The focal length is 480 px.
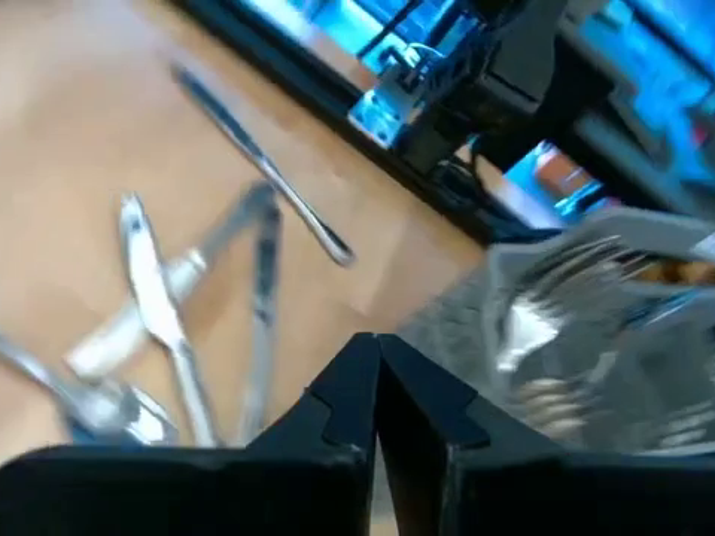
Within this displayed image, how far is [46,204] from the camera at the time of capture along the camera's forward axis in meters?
0.284

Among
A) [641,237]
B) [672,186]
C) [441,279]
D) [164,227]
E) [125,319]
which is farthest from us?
[672,186]

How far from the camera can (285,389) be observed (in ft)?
1.009

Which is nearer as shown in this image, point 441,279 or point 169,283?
point 169,283

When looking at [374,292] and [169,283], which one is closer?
[169,283]

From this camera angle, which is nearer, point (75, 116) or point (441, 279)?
point (75, 116)

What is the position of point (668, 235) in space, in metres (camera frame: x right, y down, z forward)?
(0.145, -0.015, 0.238)

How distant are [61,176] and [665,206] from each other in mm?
814

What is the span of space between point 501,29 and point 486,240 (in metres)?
0.204

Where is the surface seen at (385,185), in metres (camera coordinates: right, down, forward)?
(0.027, -0.085, 0.504)

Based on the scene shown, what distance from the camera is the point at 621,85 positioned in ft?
2.403

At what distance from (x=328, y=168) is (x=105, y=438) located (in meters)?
0.314

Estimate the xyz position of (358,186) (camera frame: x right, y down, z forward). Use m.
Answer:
(-0.001, -0.080, 0.477)

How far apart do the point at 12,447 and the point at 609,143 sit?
0.840 meters

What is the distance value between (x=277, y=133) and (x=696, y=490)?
454mm

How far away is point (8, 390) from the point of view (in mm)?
220

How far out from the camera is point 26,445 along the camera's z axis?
0.698ft

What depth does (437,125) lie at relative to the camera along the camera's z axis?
473 mm

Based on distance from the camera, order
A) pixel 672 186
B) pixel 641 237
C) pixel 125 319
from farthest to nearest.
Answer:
1. pixel 672 186
2. pixel 125 319
3. pixel 641 237

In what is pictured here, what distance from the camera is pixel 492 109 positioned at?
0.439 m

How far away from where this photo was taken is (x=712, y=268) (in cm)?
25.2

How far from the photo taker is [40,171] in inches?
11.60

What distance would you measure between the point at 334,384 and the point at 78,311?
239 mm
